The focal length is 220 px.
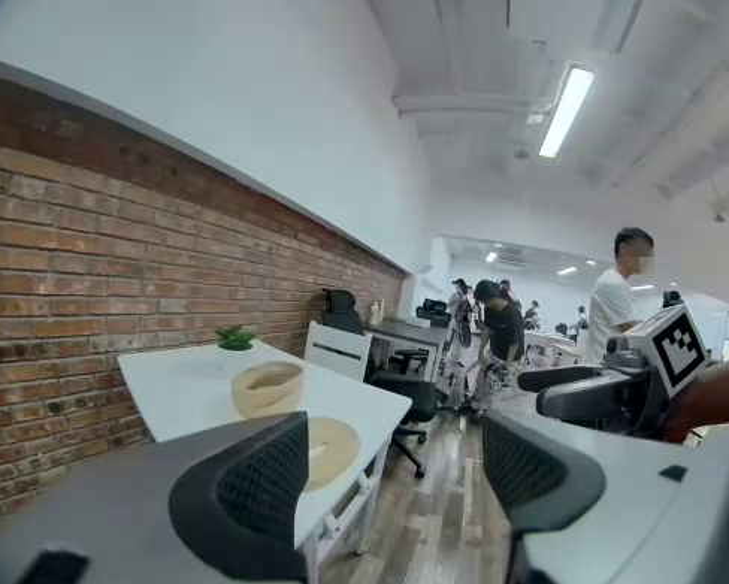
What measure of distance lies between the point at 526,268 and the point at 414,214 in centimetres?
372.9

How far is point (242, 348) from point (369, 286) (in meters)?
1.722

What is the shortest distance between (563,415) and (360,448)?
16.73 inches

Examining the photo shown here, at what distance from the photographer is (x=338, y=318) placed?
146.4cm

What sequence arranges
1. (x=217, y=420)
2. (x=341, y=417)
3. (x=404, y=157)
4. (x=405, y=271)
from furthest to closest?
(x=405, y=271) → (x=404, y=157) → (x=341, y=417) → (x=217, y=420)

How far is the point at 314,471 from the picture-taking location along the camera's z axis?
0.341m

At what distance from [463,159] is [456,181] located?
0.402m

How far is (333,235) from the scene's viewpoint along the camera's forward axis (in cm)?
162.4

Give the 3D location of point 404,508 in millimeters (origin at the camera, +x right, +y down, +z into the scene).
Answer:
(167, 1137, 884)

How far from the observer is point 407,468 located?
3.953 ft

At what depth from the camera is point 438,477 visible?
1.126 metres

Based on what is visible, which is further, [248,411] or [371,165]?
[371,165]

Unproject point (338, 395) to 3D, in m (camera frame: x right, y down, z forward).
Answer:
(-0.089, 0.325, 0.680)

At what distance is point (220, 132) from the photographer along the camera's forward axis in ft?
2.132

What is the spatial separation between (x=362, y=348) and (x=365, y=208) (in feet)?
3.560

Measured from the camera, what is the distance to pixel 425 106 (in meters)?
1.711

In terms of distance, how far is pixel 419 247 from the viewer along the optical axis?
3.314 metres

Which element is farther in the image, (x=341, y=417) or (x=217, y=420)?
(x=341, y=417)

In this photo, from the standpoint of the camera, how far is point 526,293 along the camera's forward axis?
4.612 metres

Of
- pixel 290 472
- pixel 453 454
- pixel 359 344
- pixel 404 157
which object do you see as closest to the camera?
pixel 290 472

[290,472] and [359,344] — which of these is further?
[359,344]

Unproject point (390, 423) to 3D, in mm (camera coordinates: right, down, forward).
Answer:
(63, 356, 553)

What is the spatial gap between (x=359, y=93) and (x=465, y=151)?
6.690 feet
